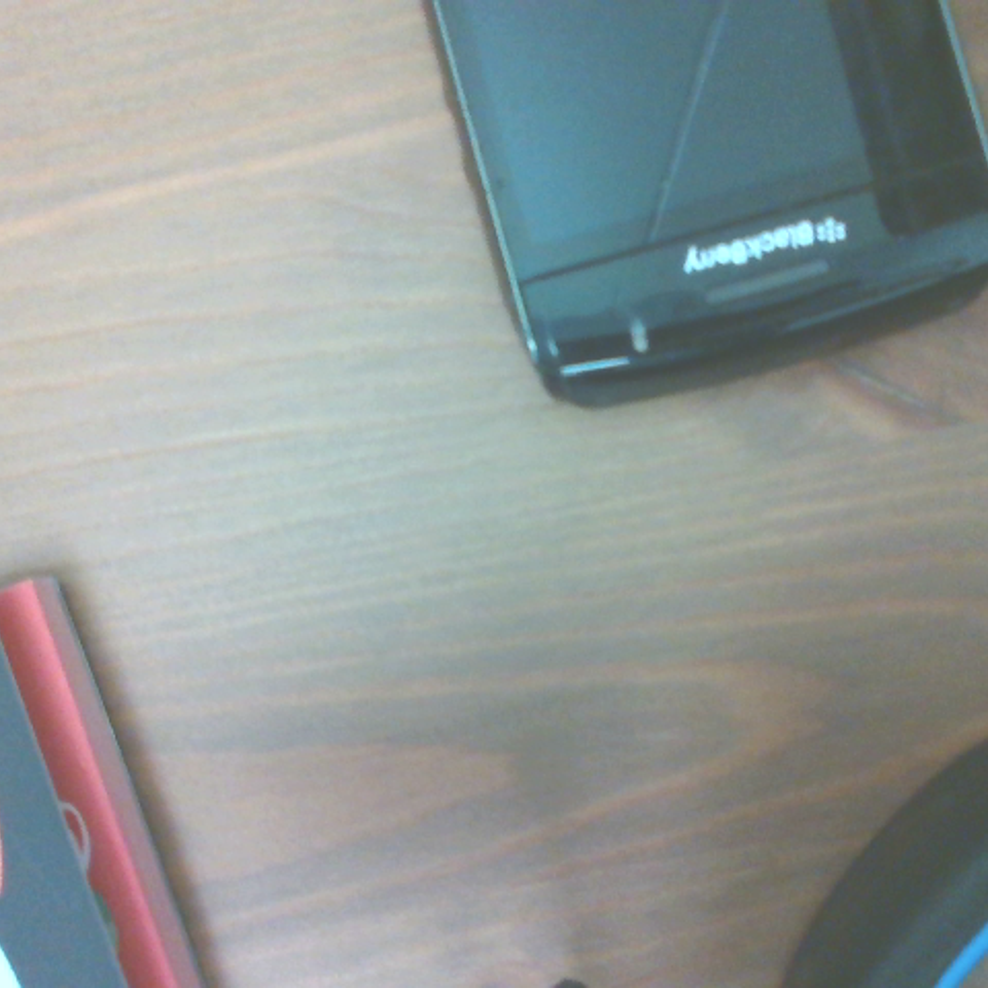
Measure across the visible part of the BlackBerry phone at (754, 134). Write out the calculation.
True size ~ 6.2 cm
Opposite edges: (486, 208), (966, 76)
Apparent size = sqrt((966 - 486)**2 + (208 - 76)**2) = 498 px
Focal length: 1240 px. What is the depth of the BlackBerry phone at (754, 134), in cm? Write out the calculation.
Distance from the camera = focal length * true size / apparent size = 1240 * 6.2 / 498 = 15.4 cm
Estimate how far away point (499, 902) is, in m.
0.177
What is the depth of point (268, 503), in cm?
17.9
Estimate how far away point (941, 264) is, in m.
0.157
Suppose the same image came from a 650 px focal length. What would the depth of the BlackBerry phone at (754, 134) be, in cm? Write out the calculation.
Distance from the camera = focal length * true size / apparent size = 650 * 6.2 / 498 = 8.1 cm
